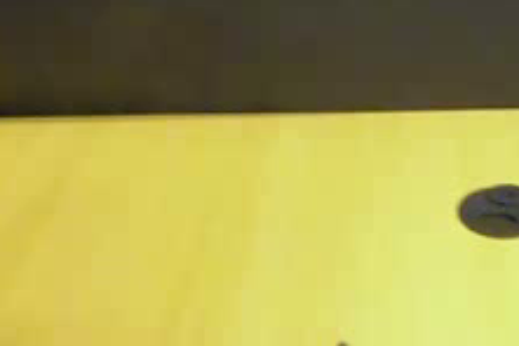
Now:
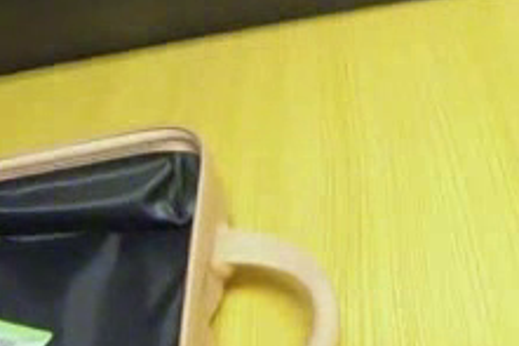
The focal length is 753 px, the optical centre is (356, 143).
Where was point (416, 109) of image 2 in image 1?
[101, 234]
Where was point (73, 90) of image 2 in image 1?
out of view
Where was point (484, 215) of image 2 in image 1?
out of view
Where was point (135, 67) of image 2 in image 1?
out of view
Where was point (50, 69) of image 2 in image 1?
out of view
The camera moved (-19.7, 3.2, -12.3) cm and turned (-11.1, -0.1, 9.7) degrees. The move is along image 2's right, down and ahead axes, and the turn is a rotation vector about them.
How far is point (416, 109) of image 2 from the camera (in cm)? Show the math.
In image 1: (101, 234)
Lens distortion: too large to triangulate
Depth ≈ 57.5 cm
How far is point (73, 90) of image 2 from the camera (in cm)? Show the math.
In image 1: out of view, so can't triangulate
Depth ≈ 66.6 cm
